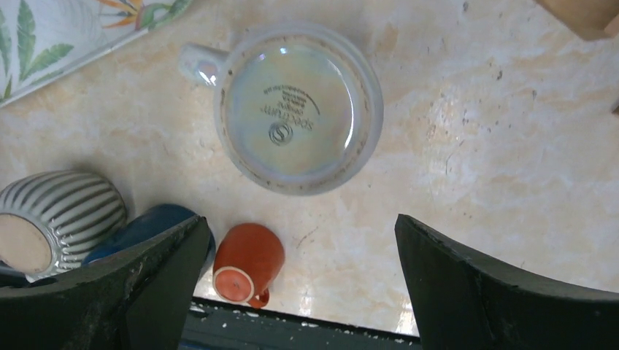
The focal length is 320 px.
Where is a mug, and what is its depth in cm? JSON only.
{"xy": [248, 264], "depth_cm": 27.1}
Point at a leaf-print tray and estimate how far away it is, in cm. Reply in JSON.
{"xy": [58, 33], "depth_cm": 27.6}
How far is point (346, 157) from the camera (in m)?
0.155
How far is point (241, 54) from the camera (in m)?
0.146
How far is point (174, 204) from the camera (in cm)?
31.9
